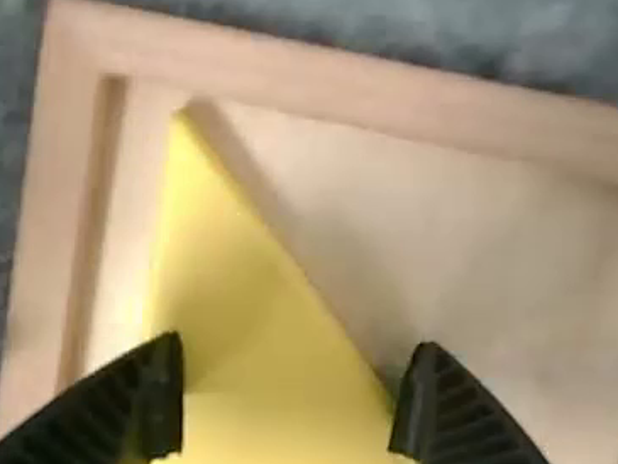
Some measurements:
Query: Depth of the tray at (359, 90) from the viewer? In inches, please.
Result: From the viewpoint of this photo, the tray at (359, 90) is 4.6 inches away.
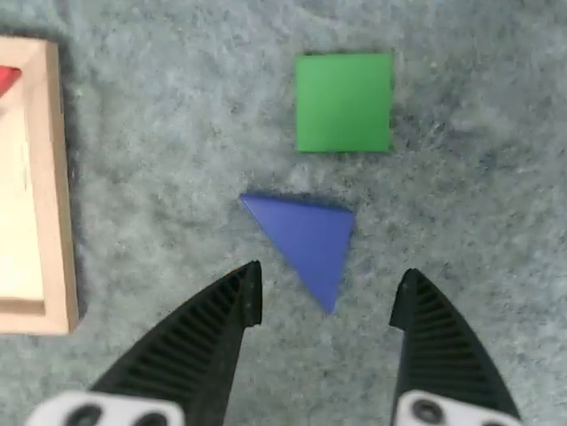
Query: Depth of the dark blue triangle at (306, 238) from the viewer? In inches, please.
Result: From the viewpoint of this photo, the dark blue triangle at (306, 238) is 6.8 inches away.
